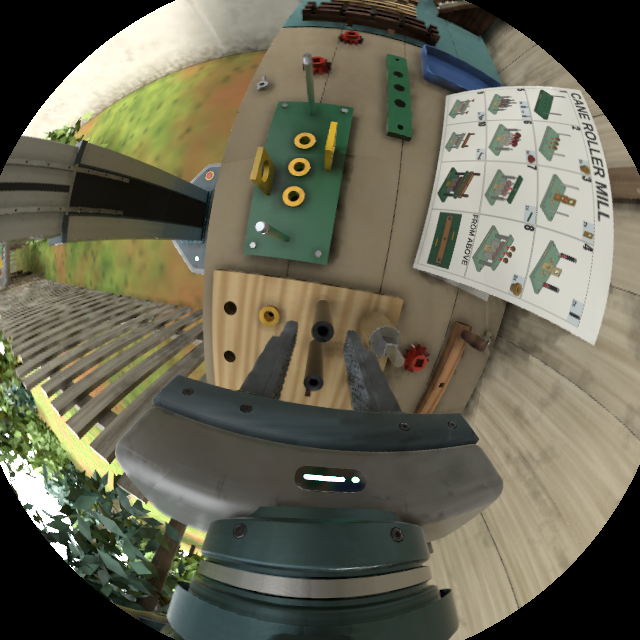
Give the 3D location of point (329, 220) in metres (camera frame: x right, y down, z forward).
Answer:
(0.014, -0.146, 0.287)

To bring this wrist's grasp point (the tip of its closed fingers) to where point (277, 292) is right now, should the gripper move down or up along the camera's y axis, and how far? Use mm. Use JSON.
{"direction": "up", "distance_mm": 59}

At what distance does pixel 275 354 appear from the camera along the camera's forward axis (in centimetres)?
13.0

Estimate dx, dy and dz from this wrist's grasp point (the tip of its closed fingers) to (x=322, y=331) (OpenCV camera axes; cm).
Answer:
(0.2, -0.4, 3.0)

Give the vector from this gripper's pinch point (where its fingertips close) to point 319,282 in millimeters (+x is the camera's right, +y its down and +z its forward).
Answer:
(-2, -76, 124)

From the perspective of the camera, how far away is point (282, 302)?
323mm

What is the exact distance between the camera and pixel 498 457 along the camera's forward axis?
27.1 centimetres

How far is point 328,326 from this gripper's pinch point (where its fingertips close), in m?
0.02

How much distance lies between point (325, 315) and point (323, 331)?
0.72 inches

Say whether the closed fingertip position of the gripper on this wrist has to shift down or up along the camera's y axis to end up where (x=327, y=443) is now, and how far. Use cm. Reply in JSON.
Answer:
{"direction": "down", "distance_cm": 2.2}

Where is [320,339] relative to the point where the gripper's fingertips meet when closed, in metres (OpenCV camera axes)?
(-0.001, 0.004, 0.016)

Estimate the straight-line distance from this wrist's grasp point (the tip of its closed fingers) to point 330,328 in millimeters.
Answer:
18

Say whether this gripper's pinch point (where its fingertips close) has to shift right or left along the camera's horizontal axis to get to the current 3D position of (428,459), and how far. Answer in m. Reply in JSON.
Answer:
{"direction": "right", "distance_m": 0.034}

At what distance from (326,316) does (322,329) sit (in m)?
0.02

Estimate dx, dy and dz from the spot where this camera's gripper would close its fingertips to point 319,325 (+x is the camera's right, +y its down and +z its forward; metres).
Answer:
(-0.002, -0.011, 0.011)

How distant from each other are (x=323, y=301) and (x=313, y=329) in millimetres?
98

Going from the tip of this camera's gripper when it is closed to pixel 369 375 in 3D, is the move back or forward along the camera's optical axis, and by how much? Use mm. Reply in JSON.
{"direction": "back", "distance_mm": 84}

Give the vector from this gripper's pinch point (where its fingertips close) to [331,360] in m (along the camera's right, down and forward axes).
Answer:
(0.018, 0.051, 0.143)

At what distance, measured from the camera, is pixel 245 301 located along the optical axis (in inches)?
12.72

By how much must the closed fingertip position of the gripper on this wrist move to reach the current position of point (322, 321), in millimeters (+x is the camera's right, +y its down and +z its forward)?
(1, -15, 10)
